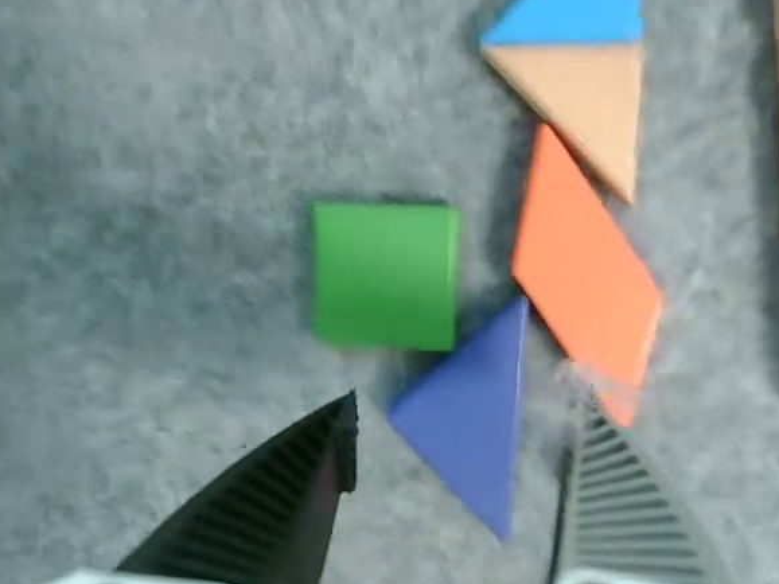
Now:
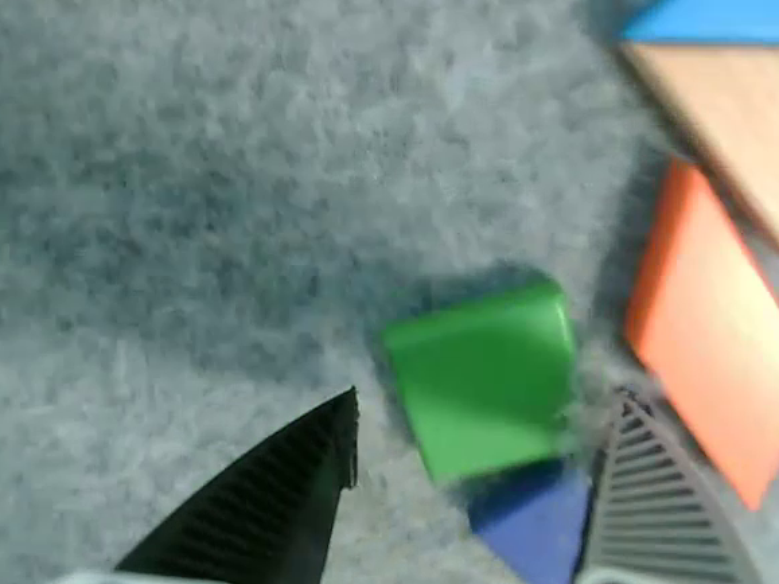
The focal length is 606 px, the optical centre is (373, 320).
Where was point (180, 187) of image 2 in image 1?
[189, 168]
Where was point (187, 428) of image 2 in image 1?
[179, 371]
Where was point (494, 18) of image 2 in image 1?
[404, 45]
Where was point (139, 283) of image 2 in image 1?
[153, 243]
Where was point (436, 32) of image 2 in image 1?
[365, 56]
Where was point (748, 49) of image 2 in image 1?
[571, 48]
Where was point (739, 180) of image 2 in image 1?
[580, 142]
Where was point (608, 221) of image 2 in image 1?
[499, 188]
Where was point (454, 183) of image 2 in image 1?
[382, 162]
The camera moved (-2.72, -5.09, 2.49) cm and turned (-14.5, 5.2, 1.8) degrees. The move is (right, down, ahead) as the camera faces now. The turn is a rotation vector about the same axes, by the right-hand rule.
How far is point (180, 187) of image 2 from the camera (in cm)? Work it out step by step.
Match in image 1: (189, 168)
Lens distortion: small
With the camera's turn undone = (189, 168) rotated by (14.5, -5.2, -1.8) degrees = (95, -11)
Shift in y = -11 − 187 = -198 px
Pixels from centre = -11 − 320 = -331 px
Depth = (focal length × move down − pixels from centre × move ahead) ÷ shift = (606 × (-5.09) − (-331) × 2.49) ÷ (-198) = (-3084.54 − (-824.19)) ÷ (-198) = -2260.35 ÷ (-198) = 11.4 cm
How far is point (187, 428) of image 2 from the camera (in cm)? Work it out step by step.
Match in image 1: (179, 371)
Lens distortion: small
With the camera's turn undone = (179, 371) rotated by (14.5, -5.2, -1.8) degrees = (113, 223)
Shift in y = 223 − 428 = -205 px
Pixels from centre = 223 − 320 = -97 px
Depth = (focal length × move down − pixels from centre × move ahead) ÷ shift = (606 × (-5.09) − (-97) × 2.49) ÷ (-205) = (-3084.54 − (-241.53)) ÷ (-205) = -2843.01 ÷ (-205) = 13.9 cm
